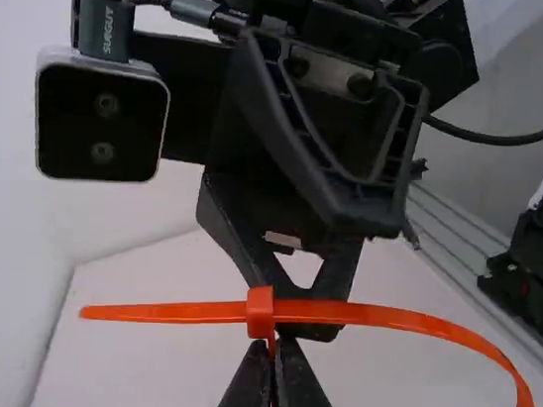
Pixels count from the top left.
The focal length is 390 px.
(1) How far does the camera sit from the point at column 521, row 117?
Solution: 103.0 cm
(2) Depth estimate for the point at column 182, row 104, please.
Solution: 15.8 cm
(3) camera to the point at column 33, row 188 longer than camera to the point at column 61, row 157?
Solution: yes
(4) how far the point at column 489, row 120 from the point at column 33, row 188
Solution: 111.0 cm
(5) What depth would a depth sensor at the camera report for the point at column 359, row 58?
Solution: 14.7 cm
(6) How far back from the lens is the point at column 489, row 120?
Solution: 101.9 cm
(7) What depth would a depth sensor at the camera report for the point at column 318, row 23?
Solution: 14.0 cm
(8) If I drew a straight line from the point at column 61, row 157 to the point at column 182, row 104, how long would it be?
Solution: 5.1 cm
